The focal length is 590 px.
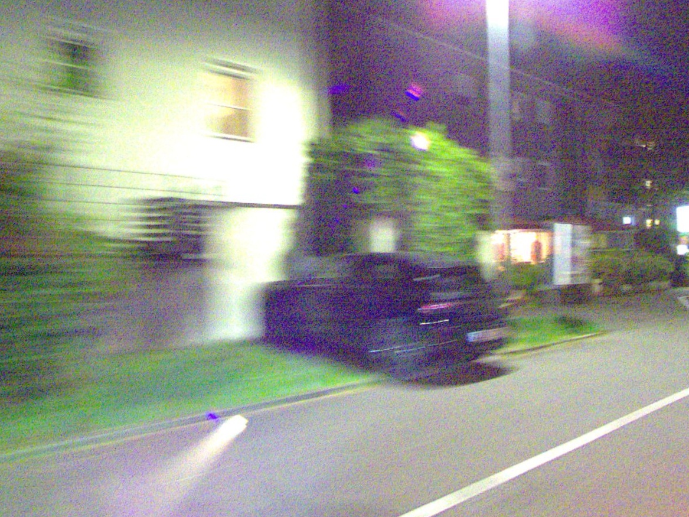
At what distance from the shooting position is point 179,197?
31.6 ft

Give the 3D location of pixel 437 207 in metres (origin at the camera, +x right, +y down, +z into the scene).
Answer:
(1.83, -0.96, 11.65)

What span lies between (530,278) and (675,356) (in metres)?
8.83

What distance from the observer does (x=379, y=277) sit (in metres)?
7.88

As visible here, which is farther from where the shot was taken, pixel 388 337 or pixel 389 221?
pixel 389 221

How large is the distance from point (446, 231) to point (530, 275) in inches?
244

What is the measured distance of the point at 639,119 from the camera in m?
32.0

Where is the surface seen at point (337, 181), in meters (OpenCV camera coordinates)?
(-0.14, -1.40, 11.05)

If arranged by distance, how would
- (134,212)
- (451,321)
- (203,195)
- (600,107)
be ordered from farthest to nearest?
1. (600,107)
2. (203,195)
3. (134,212)
4. (451,321)

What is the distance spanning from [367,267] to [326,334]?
1065 mm

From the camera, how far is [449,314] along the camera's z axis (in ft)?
22.2

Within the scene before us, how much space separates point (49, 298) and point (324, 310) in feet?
17.5

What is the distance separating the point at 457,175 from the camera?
1229 centimetres

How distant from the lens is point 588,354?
8.62m

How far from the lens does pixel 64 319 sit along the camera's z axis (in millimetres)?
4733

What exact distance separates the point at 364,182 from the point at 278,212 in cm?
187

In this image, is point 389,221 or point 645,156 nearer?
point 389,221

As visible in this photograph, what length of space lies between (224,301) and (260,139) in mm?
3776

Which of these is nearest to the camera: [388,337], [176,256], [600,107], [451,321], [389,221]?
[451,321]

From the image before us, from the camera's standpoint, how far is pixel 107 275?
5.66m

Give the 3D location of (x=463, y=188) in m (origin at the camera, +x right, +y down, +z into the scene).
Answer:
(2.49, -1.42, 12.50)

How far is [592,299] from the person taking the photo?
1915cm

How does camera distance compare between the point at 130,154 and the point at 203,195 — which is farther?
the point at 203,195
